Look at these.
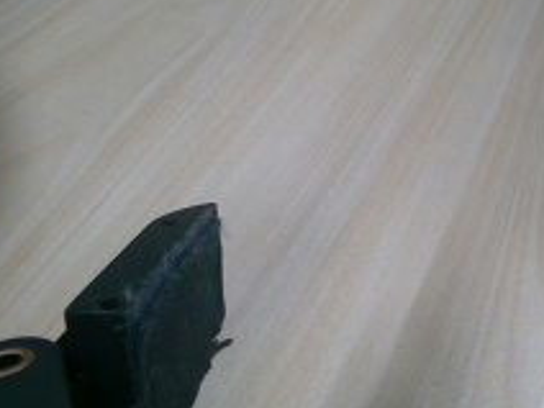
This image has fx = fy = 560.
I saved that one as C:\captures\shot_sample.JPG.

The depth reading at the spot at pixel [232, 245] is 0.176 metres.
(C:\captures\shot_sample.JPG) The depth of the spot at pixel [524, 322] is 0.156 metres.
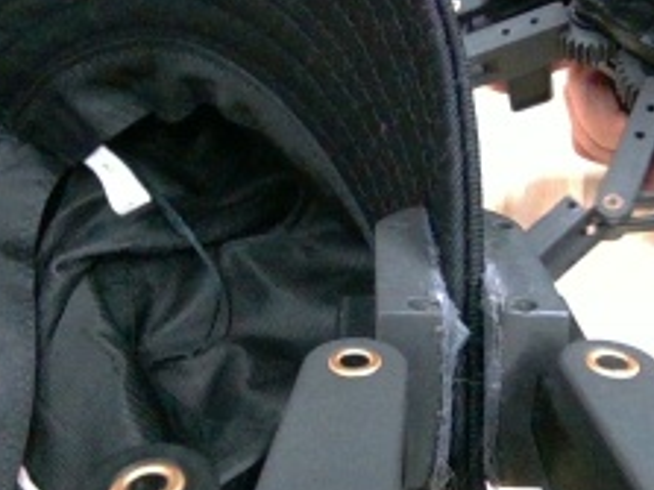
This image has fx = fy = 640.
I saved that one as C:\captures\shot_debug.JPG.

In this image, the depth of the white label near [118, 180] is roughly 0.285 metres.
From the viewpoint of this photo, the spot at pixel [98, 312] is 0.272 metres away.
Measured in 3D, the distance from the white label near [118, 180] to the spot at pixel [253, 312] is 0.084 metres.
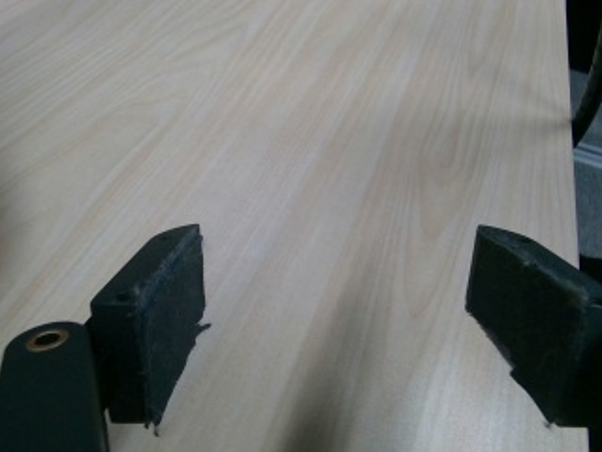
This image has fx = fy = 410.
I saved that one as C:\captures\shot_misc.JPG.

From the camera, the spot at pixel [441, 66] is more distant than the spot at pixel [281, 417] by 0.149 metres.
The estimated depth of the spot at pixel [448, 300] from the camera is 0.176 metres.
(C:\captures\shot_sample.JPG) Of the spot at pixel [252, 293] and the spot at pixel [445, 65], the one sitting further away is the spot at pixel [445, 65].
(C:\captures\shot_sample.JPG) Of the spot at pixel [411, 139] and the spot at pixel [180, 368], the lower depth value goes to the spot at pixel [180, 368].
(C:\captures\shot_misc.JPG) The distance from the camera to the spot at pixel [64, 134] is 0.222 metres.
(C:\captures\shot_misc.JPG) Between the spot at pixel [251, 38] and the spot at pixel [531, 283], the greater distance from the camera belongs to the spot at pixel [251, 38].
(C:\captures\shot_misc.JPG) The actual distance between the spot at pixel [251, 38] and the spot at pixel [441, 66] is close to 0.138 metres.
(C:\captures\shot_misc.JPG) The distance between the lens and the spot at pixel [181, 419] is 0.140 metres.
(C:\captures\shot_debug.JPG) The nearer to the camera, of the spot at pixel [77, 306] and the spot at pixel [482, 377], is the spot at pixel [482, 377].
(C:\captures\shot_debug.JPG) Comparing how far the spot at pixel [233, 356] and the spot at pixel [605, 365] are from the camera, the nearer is the spot at pixel [605, 365].
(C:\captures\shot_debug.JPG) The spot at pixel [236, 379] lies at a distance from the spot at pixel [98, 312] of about 0.064 metres.
